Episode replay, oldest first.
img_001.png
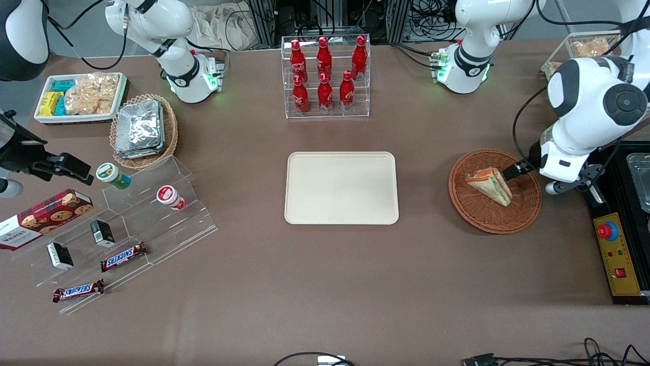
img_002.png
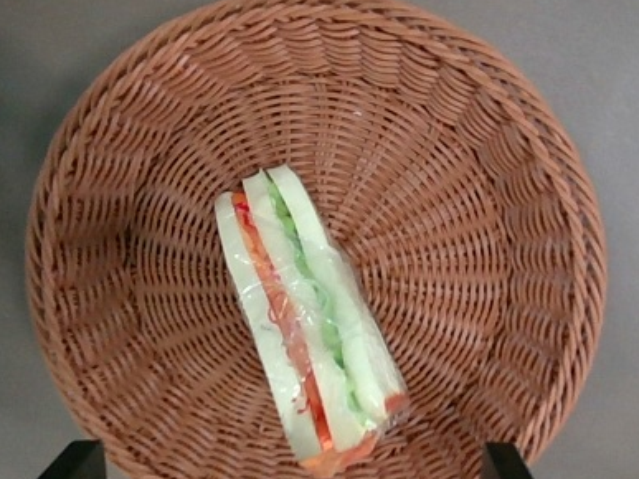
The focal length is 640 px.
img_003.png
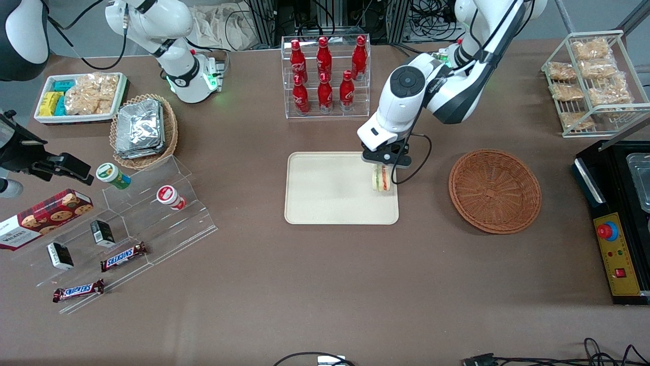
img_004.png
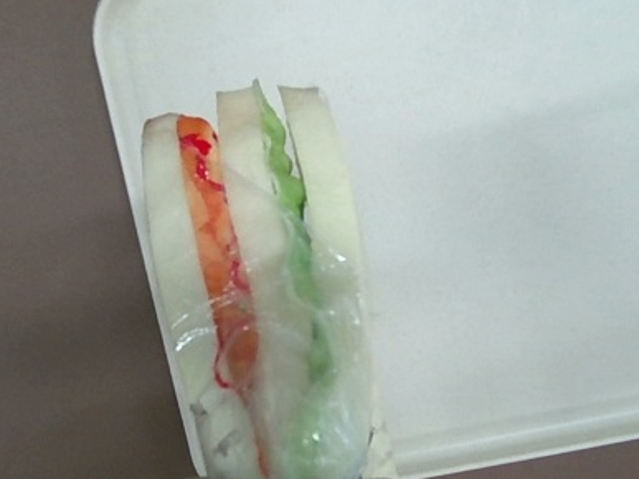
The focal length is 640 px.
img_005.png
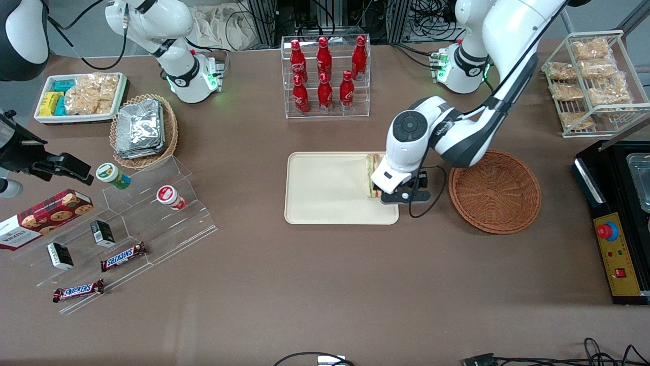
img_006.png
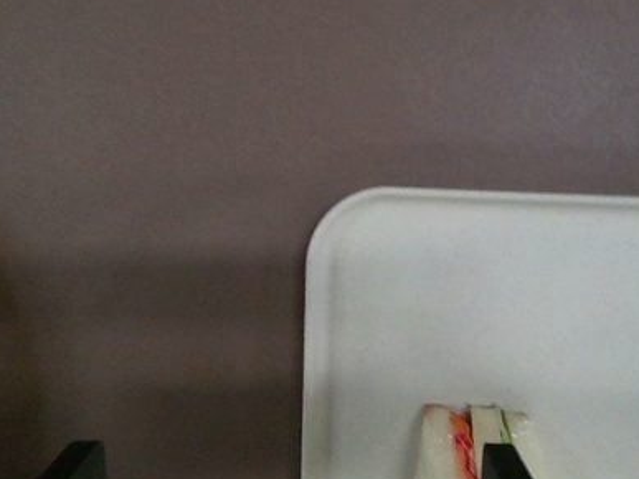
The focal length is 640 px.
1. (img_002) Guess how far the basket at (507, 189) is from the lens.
0.336 m
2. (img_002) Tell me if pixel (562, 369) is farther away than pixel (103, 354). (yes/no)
no
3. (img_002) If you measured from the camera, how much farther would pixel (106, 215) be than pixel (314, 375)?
0.090 m
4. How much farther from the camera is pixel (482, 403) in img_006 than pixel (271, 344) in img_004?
0.155 m
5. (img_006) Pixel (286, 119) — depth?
0.280 m
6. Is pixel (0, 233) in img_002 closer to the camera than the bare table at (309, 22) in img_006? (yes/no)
no
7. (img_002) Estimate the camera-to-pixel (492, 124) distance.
0.311 m
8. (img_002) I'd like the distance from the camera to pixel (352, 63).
0.327 m
